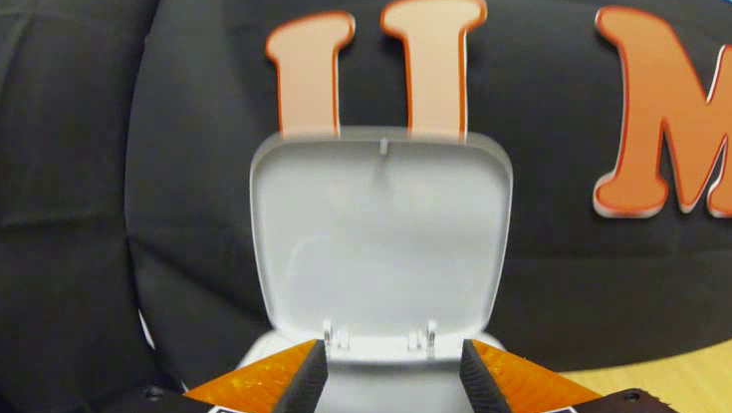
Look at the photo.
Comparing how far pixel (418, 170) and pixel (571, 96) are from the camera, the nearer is pixel (418, 170).
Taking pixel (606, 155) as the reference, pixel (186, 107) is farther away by 16.9cm.
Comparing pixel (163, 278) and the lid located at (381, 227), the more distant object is pixel (163, 278).
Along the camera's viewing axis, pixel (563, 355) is 42.9cm out.
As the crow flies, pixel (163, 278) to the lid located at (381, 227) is 52.2cm.
